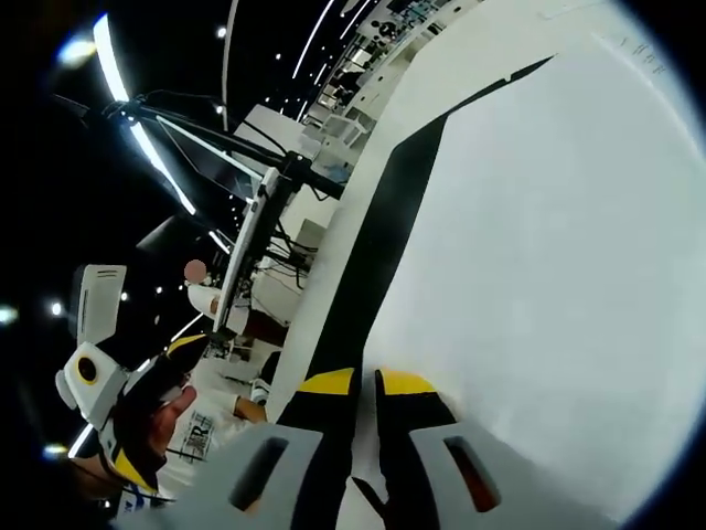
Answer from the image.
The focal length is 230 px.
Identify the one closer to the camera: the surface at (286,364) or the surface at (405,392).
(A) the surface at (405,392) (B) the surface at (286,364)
(A) the surface at (405,392)
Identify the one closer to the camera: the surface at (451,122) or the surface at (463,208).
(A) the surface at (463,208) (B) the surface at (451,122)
(A) the surface at (463,208)
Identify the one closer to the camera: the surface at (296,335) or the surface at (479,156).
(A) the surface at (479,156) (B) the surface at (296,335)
(A) the surface at (479,156)
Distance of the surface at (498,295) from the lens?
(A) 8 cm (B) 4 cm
(A) 8 cm
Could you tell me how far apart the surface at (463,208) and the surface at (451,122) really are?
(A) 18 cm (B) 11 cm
(B) 11 cm
